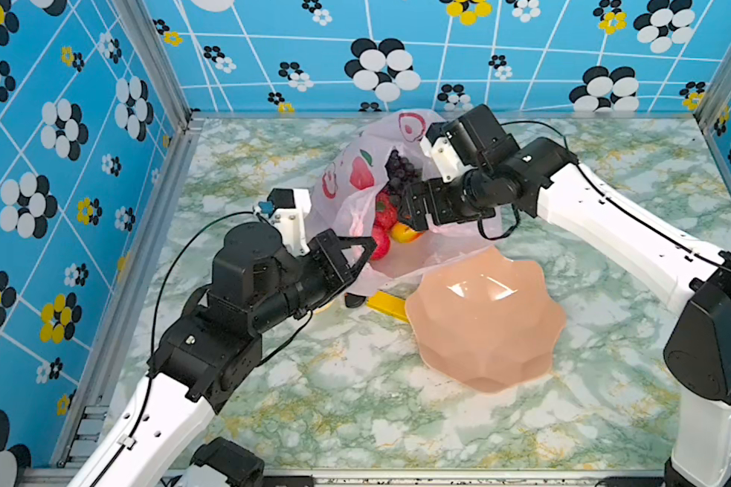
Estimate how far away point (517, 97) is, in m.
1.244
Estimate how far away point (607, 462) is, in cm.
79.3
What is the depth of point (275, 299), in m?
0.586
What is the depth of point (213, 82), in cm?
120.5
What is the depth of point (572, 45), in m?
1.140
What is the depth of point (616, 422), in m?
0.824
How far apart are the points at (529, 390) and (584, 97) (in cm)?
67.2
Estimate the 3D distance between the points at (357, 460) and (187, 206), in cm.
57.9
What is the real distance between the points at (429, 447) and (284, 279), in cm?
39.9
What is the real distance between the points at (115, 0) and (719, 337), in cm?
106.1
